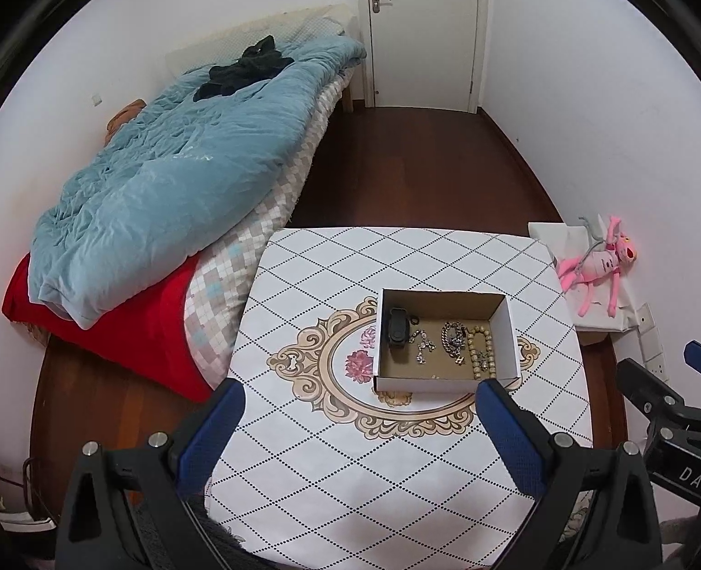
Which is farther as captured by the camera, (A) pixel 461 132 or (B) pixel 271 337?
(A) pixel 461 132

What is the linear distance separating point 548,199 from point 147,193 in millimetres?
1549

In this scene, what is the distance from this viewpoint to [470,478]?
0.887 feet

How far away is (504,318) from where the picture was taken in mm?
335

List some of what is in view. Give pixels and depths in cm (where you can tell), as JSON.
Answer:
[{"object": "shallow cardboard box", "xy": [509, 338], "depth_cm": 31.2}, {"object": "pink plush toy", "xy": [599, 267], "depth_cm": 63.7}, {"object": "black case", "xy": [397, 328], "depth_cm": 34.4}, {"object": "beige bead bracelet", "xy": [480, 354]}, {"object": "thick silver chain", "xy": [455, 338]}, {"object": "thin silver chain", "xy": [423, 347]}]

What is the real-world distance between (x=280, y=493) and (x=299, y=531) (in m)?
0.059

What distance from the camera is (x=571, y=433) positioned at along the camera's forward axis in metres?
0.273

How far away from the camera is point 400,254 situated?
1.577 ft

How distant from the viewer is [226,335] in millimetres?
428

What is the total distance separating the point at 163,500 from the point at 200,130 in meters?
0.988

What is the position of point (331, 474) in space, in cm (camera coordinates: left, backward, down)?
(2.6, -29.3, 23.6)

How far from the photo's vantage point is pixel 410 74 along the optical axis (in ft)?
5.516

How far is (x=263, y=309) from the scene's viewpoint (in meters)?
0.440

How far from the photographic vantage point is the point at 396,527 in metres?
0.245

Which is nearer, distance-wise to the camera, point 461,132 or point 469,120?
point 461,132

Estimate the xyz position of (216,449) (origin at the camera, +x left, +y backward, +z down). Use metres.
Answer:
(0.047, -0.078, 0.056)

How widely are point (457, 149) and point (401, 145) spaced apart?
354 mm

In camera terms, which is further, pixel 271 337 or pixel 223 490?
pixel 271 337
